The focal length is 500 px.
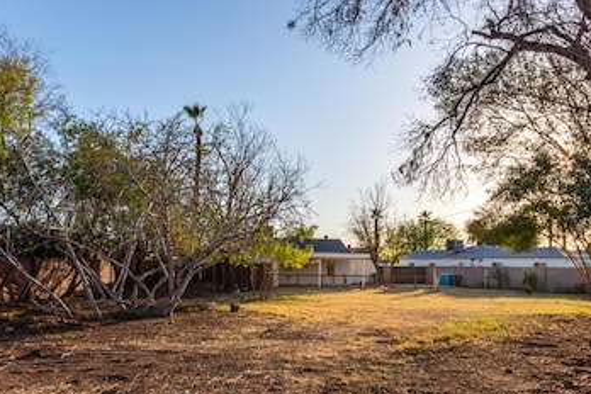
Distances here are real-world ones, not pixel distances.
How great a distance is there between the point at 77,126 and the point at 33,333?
409cm

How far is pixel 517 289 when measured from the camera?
26.1 m

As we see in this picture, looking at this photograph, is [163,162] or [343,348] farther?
[163,162]

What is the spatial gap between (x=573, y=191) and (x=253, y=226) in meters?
7.52

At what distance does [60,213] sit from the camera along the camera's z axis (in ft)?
33.5

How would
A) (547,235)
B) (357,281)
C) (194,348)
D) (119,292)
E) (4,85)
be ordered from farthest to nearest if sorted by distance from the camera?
(357,281)
(119,292)
(4,85)
(194,348)
(547,235)

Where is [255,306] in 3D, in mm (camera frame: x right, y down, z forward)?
(-1248, 3436, 15268)

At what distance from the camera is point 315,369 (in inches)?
240

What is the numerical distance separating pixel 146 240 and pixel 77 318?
7.57 feet

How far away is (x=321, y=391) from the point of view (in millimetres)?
5002

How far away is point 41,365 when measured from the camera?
20.6ft

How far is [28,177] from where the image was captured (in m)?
10.00

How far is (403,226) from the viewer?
39.2 metres

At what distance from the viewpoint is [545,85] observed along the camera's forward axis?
802 cm

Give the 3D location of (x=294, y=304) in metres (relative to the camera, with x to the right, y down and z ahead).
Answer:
(-0.04, 3.59, 16.22)

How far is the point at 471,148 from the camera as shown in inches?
368

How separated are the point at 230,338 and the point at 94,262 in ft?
32.8

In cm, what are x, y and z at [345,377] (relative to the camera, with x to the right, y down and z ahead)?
(58, 211, 564)

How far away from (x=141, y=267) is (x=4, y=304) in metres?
3.86

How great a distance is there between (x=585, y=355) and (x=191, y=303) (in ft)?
38.9

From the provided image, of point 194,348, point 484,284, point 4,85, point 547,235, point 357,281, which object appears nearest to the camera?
point 547,235

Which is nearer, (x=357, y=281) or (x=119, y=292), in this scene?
(x=119, y=292)
